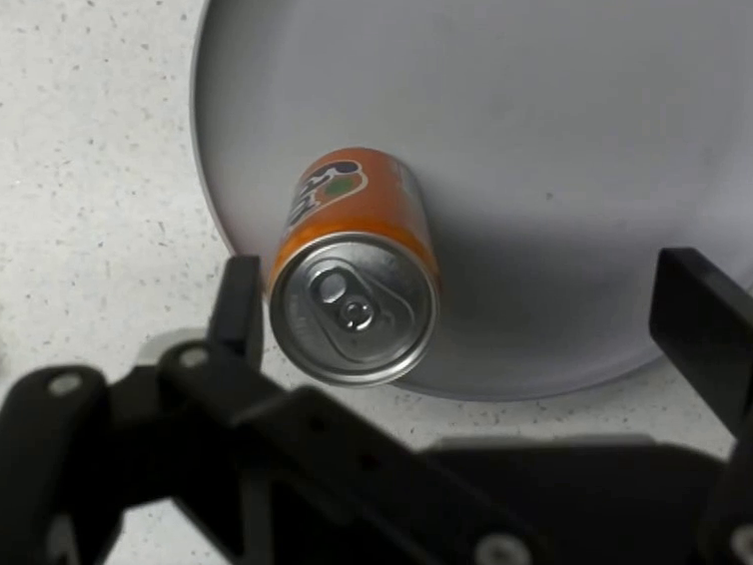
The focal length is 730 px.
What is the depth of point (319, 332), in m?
0.231
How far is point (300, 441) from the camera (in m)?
0.090
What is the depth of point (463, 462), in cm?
9.5
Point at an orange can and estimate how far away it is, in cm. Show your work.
Position in the image: (357, 269)
Edges: (274, 266), (436, 266)
Size in the image = 436 - 274 = 162 px
Real size ≈ 5.0 cm
Distance from the camera = focal length · real size / size in the image = 730 · 5.0 / 162 = 22.5 cm
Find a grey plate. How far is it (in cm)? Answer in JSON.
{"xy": [542, 19], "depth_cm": 29.9}
